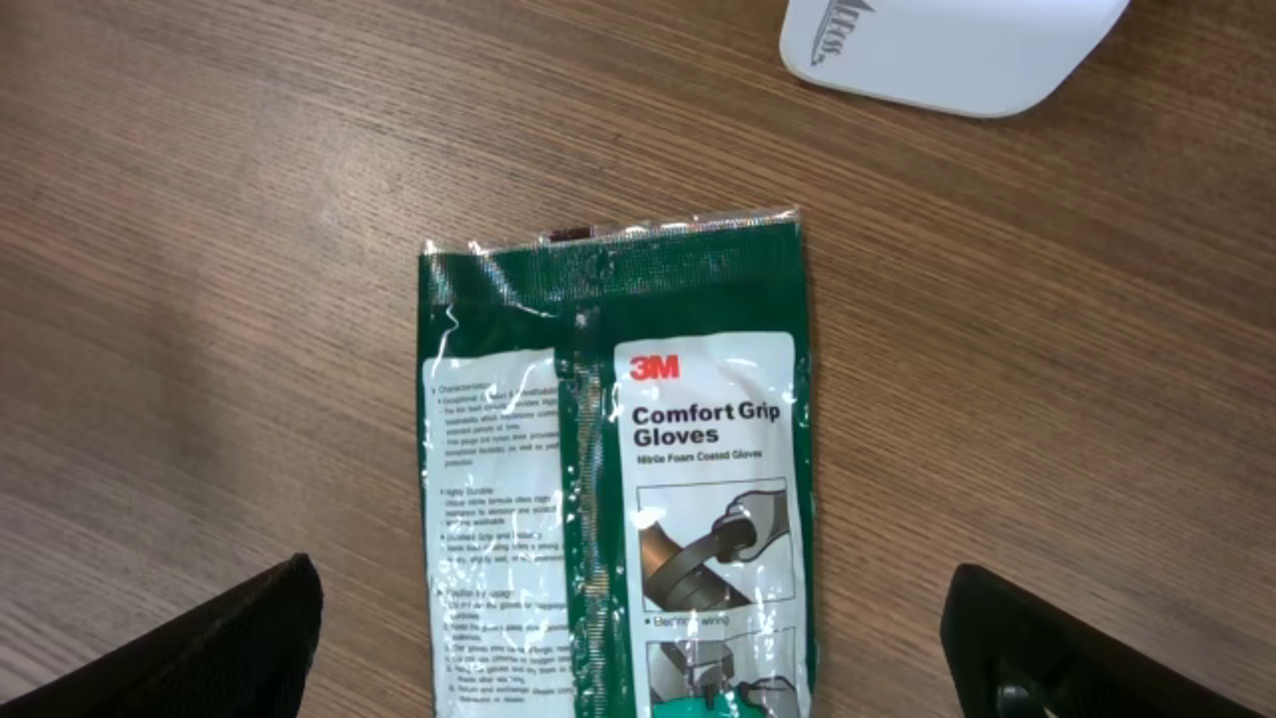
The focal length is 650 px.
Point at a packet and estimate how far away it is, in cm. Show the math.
Position in the image: (619, 497)
Edges: (421, 471), (810, 463)
Apparent span = √((810 − 421)² + (471 − 463)²) = 389 px
Actual span ≈ 13.4 cm
Distance from the camera = focal length × actual span ÷ apparent span = 650 × 13.4 ÷ 389 = 22.4 cm
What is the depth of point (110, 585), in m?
0.242
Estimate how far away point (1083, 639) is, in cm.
6.9
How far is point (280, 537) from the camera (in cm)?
23.7
